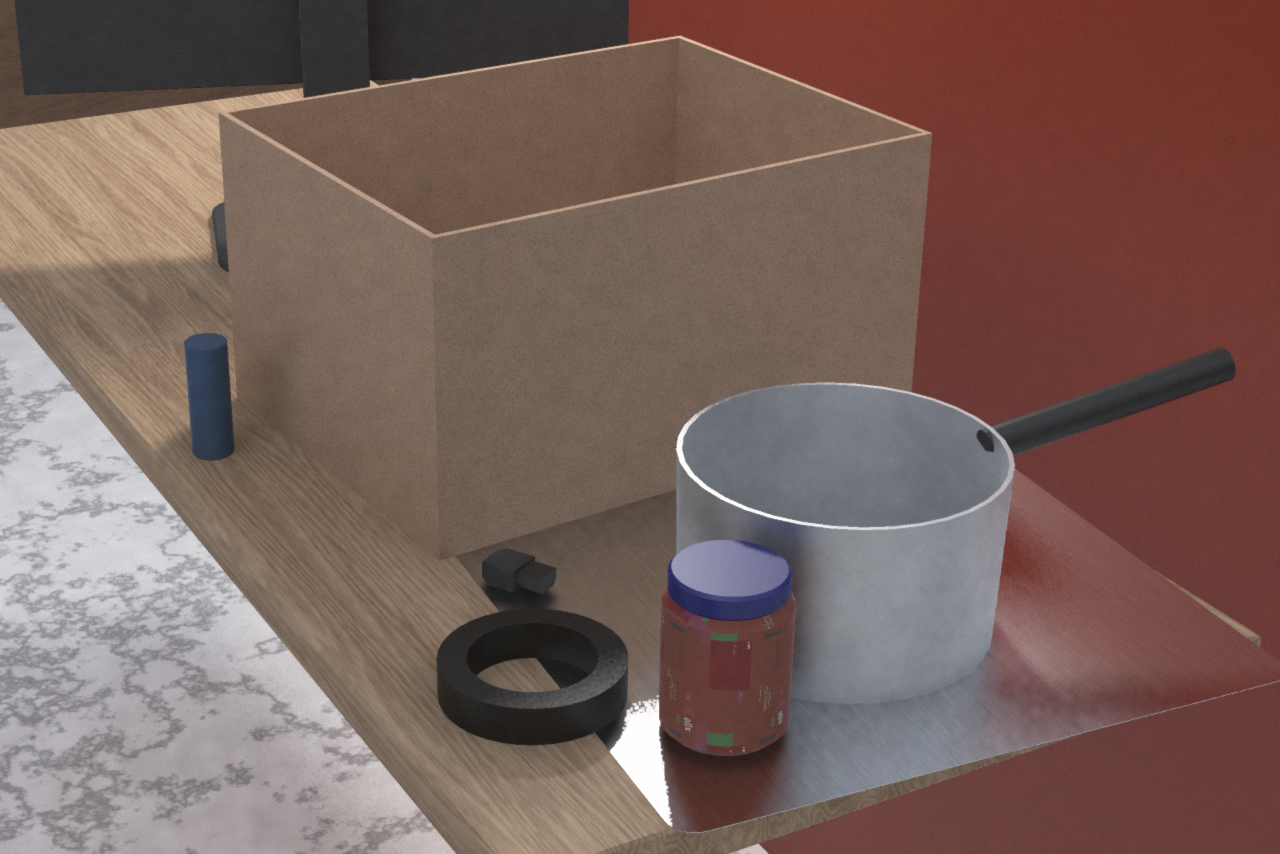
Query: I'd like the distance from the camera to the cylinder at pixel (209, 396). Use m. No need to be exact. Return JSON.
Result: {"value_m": 1.5}
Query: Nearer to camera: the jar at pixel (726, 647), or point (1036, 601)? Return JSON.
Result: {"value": "jar at pixel (726, 647)"}
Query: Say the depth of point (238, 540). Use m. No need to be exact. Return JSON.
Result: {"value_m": 1.4}
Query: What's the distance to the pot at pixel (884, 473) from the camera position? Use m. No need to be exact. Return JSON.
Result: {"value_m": 1.4}
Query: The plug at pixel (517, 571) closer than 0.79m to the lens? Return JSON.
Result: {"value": false}
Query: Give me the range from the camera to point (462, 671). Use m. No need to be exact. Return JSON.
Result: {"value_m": 1.2}
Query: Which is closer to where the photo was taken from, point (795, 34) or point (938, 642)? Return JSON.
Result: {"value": "point (938, 642)"}
